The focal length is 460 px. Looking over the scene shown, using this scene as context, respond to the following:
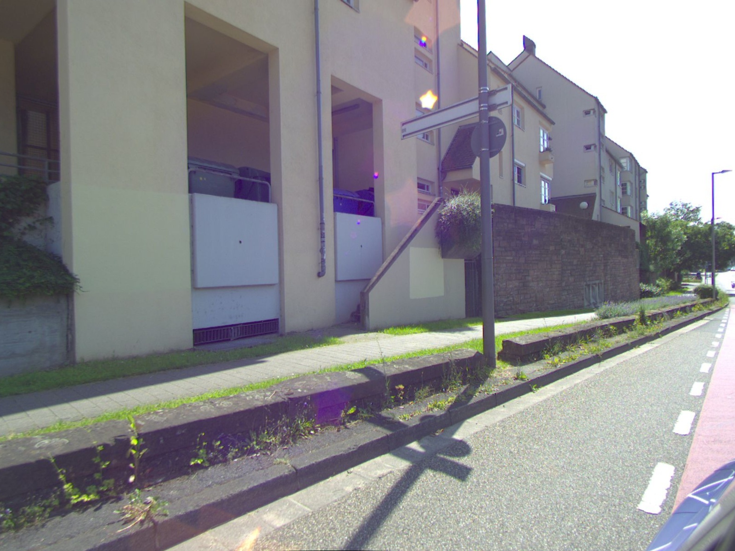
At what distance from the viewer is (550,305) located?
17631 millimetres

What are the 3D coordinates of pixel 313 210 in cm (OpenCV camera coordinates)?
(-121, -141, 1014)

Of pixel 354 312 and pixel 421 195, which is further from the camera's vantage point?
pixel 421 195

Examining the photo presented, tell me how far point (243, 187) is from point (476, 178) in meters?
10.9

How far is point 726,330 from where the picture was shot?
540 inches

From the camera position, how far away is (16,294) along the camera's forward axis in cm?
544

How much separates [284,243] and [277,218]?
0.52 metres

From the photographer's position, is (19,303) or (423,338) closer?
(19,303)

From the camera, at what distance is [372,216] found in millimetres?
12905

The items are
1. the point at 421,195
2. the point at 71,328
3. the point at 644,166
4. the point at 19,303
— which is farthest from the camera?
the point at 644,166

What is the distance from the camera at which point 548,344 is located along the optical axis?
7.60 meters

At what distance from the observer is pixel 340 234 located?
10919 millimetres

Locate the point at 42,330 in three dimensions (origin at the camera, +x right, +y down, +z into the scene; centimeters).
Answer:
(-430, 70, 576)

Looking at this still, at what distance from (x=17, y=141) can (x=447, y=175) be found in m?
13.9

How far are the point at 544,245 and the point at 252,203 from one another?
12.3 m

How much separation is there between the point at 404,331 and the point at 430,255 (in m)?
3.24

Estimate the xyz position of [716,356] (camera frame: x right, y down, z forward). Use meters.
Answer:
(6.59, 1.47, 9.14)

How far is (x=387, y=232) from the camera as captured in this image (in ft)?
41.3

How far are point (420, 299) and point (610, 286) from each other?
15.8 m

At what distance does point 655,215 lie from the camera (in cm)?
3965

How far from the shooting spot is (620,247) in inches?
1004

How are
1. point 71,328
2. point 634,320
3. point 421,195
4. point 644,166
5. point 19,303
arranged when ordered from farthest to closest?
point 644,166 > point 421,195 > point 634,320 > point 71,328 > point 19,303

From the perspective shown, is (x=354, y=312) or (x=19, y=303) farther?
(x=354, y=312)
